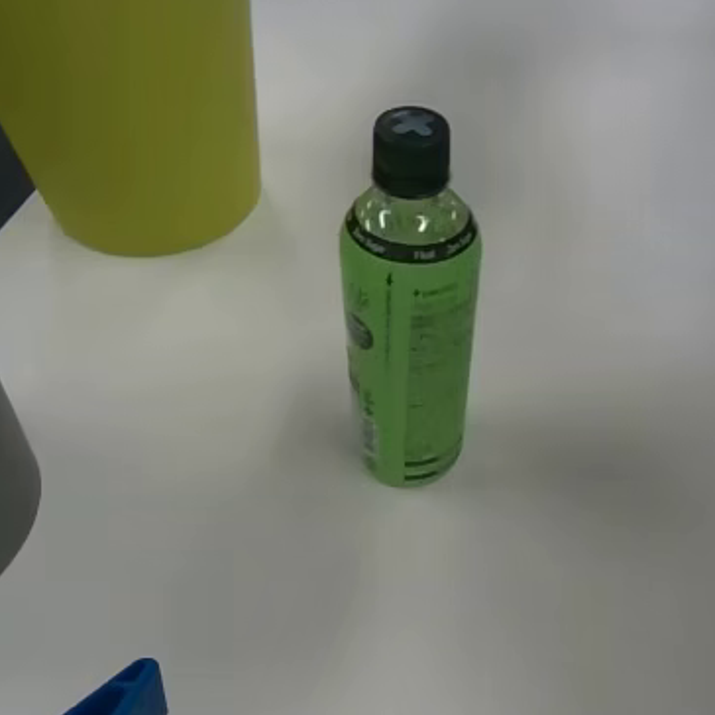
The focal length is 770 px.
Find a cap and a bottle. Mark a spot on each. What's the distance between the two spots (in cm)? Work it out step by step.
Cap: pixel (405, 152), depth ≈ 29.1 cm
Bottle: pixel (409, 262), depth ≈ 31.6 cm
Difference in the image plane ≈ 3.5 cm
Depth difference = 31.6 - 29.1 = 2.5 cm
Total distance = √(difference in the image plane² + depth difference²) = √(3.5² + 2.5²) = 4.3 cm
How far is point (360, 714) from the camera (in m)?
0.366
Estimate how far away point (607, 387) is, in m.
0.497
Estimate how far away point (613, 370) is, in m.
0.507
